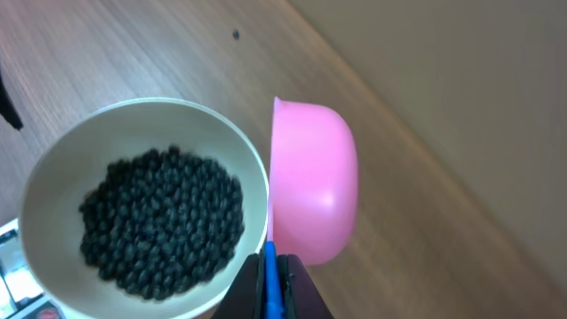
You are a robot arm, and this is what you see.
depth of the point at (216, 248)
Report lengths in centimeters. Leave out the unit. 25.3
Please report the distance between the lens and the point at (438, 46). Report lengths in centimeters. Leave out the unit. 34.9
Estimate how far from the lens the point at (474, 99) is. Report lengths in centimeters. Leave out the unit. 34.8
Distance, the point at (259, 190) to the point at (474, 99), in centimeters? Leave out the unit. 26.6
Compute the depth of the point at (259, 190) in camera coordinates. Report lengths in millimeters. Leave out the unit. 248
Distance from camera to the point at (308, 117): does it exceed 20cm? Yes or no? No
